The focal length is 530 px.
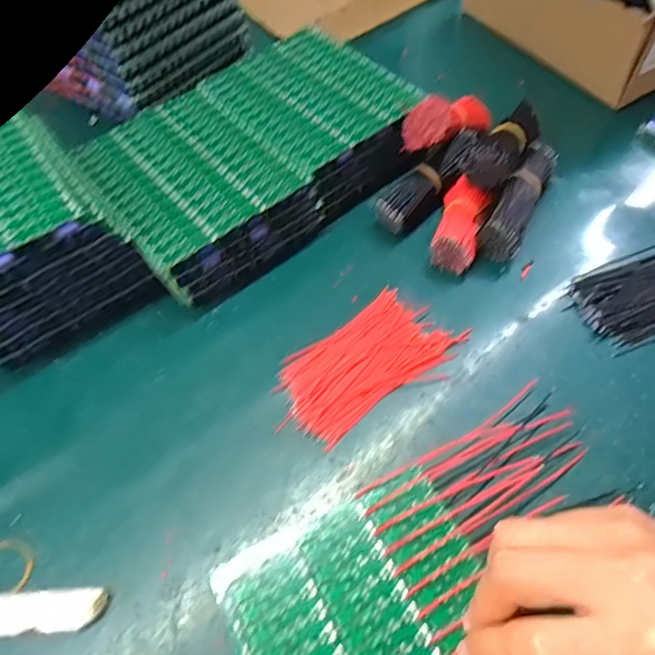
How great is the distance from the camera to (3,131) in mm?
353

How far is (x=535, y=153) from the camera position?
402mm

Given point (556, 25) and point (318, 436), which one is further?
point (556, 25)

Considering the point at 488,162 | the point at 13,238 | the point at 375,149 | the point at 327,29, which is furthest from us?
the point at 327,29

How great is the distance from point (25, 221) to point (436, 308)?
0.859ft

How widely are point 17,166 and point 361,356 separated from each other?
0.814ft

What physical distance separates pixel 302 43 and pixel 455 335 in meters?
0.30

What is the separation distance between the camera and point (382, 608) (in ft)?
0.85

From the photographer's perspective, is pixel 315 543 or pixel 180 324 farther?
pixel 180 324

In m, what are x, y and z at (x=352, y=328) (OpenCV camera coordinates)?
(0.017, 0.001, 0.357)

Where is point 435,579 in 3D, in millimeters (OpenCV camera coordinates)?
(54, 127, 266)

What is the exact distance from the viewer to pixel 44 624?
10.61 inches

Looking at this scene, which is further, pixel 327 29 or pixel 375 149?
pixel 327 29

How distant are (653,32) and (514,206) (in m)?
0.19

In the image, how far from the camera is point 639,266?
0.37m

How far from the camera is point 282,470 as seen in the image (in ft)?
1.03

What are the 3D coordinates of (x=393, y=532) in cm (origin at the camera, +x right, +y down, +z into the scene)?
(3.5, 10.8, 27.9)

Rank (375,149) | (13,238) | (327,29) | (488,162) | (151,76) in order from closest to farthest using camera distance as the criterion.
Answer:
1. (13,238)
2. (488,162)
3. (375,149)
4. (151,76)
5. (327,29)

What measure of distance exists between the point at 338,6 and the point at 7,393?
49.6 cm

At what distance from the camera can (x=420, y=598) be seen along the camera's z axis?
26.1 centimetres

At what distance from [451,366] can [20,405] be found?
0.28 metres

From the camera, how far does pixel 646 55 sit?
0.43m

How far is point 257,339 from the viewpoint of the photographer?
1.177 ft
